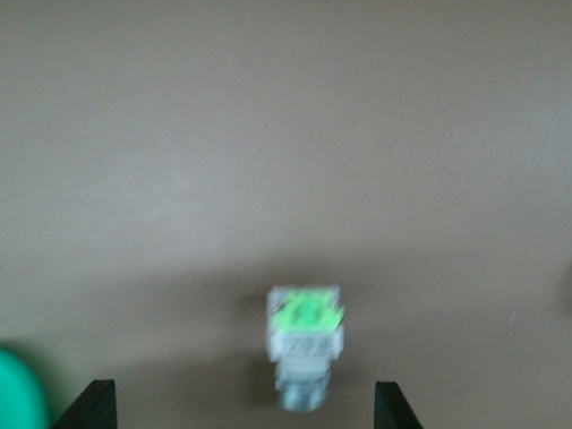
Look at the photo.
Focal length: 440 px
I'd like the distance from the camera to point (x=18, y=34). (in cm) A rough figure will do. Tell me briefly.
I'd say 24 centimeters.
Camera-to-point (x=385, y=163) range, in cm? A rough figure will do. Tell me briefly.
Estimated at 27 centimeters.
Please verify whether the lens is less than 10 centimeters from point (x=45, y=121).
no
In three-dimensional space, how far apart are point (x=380, y=6) and point (x=116, y=53), in cm? A rough figure will do. Tell me briefly.
approx 16 centimeters
Can you estimate how far point (x=18, y=34) is from point (x=45, y=121), in cm? A rough figure will do. Tell me briefly.
That's roughly 5 centimeters.
Quick one: depth of point (x=331, y=85), in cm? A rough figure will do. Tell me briefly.
Around 26 centimeters.
is point (x=380, y=6) further away than 40 centimeters from cam
no
Tell me how far into the scene point (x=259, y=195) sits, measured from the camera. (in cm) A rough figure will do. Tell me briefly.
Point (x=259, y=195) sits about 26 centimeters away.
